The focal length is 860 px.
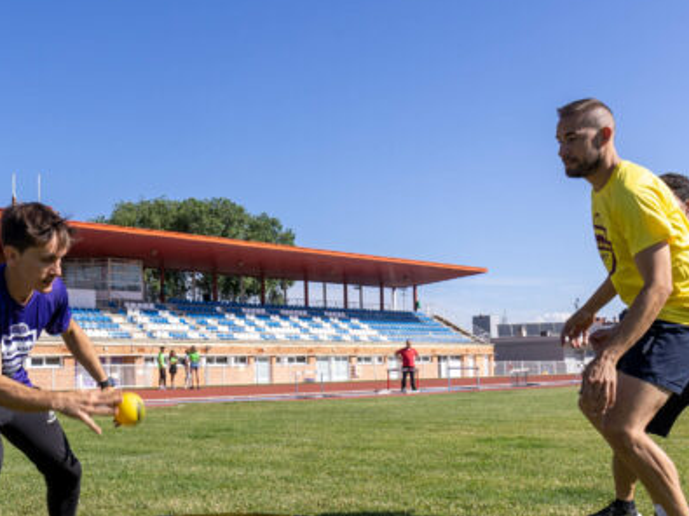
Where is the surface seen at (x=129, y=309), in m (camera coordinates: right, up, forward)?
(-11.16, -2.69, 44.05)

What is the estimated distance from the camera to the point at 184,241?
43.4 meters

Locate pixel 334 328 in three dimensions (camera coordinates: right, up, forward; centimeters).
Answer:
(-69, -436, 5339)

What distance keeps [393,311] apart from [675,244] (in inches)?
2272

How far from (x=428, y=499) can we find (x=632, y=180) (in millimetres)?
3384

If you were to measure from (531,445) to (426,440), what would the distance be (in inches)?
60.8

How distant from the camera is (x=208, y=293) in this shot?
73.8m

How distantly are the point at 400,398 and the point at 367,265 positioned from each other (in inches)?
1015

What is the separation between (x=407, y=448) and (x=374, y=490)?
3733 mm

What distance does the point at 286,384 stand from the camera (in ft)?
143

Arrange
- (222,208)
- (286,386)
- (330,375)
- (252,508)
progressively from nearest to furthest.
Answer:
(252,508) → (286,386) → (330,375) → (222,208)

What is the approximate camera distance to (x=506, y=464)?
9286mm

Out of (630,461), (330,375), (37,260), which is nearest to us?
(37,260)

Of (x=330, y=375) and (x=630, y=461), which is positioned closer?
(x=630, y=461)

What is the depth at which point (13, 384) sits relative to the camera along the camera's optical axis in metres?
3.64

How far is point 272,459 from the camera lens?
9.86 meters

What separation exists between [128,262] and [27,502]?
40549mm

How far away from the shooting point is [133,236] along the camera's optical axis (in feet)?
134

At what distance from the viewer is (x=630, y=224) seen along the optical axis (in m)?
4.48

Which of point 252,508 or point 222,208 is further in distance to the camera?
point 222,208

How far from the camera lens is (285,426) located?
1534cm

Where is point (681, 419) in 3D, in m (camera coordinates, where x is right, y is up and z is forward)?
(6.01, -2.91, 16.38)
